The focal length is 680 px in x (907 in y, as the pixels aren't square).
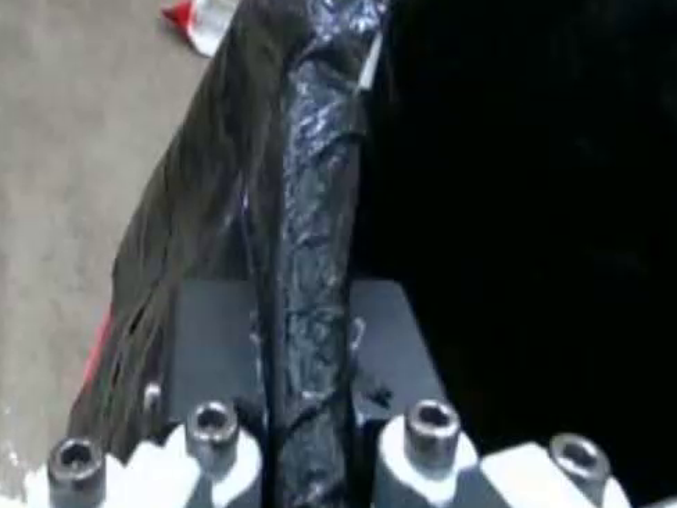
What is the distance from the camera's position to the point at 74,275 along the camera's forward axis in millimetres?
699

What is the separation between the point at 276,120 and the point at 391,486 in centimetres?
4.8

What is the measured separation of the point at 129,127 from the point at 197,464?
89.8 centimetres

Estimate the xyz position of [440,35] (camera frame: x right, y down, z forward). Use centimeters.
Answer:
(2.5, -4.1, 17.9)

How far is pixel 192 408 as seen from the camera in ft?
0.288

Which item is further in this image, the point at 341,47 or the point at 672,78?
the point at 672,78

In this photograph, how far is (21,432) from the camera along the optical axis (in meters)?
0.554

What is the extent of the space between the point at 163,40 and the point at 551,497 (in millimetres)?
1146

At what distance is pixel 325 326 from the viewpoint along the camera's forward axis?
9.8cm

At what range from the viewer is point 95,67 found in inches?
39.06

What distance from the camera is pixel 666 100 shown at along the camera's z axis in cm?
21.4

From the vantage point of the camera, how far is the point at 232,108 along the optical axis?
0.131 meters

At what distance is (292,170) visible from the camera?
0.104m

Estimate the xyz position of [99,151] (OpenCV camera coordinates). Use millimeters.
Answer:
(-315, -102, 856)

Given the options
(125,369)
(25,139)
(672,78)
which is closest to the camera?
(125,369)

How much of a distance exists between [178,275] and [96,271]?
628 mm

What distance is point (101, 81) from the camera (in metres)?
0.971

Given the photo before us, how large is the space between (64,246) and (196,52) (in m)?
0.500

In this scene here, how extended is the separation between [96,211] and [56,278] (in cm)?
11.3

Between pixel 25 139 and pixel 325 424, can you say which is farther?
pixel 25 139

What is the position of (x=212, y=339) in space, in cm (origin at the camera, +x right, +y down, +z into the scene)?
(-1.9, 1.0, 10.2)

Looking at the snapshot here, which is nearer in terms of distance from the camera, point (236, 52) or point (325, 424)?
point (325, 424)

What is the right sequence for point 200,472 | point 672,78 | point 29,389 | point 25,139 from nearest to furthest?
point 200,472, point 672,78, point 29,389, point 25,139
